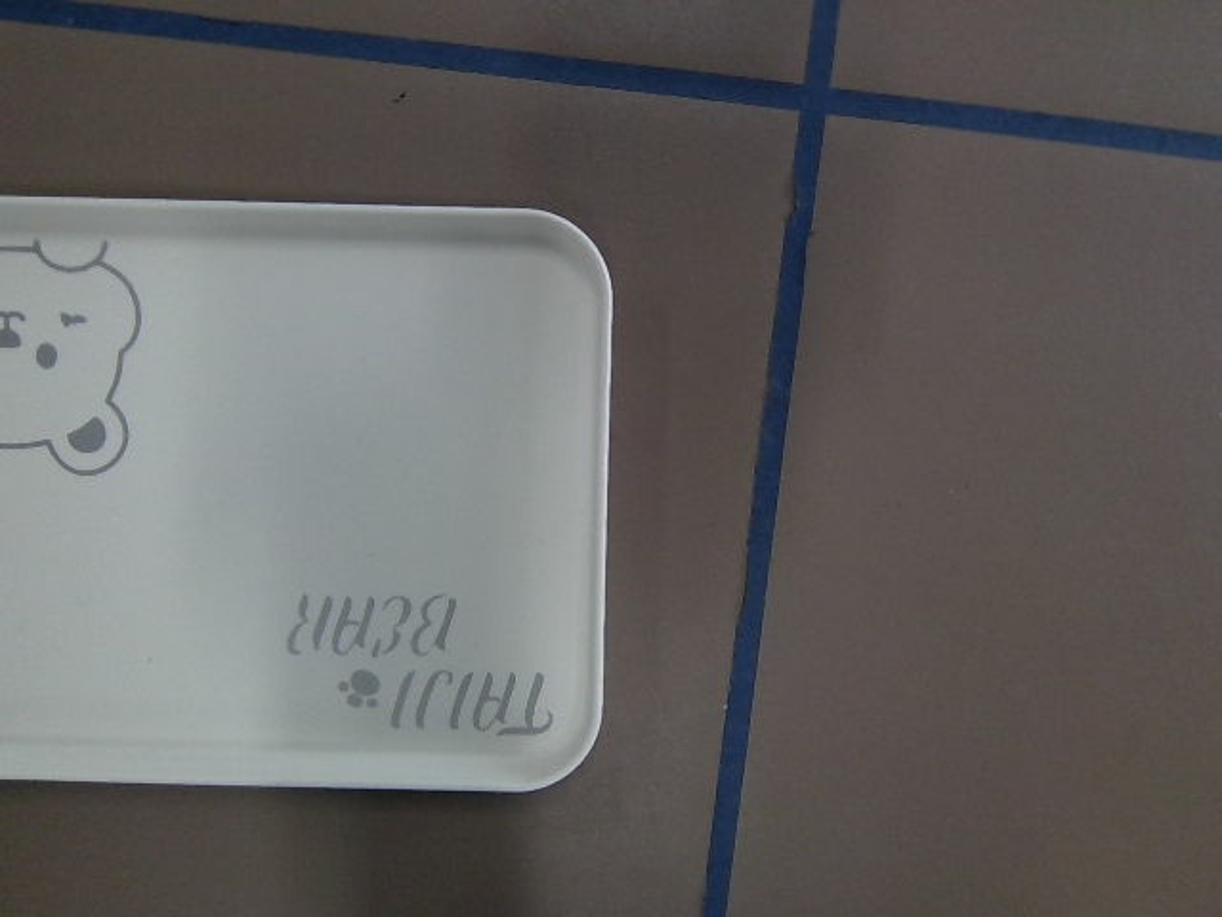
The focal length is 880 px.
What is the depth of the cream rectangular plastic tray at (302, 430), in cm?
34.3
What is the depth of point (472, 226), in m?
0.340
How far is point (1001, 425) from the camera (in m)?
0.351
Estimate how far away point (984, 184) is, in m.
0.346
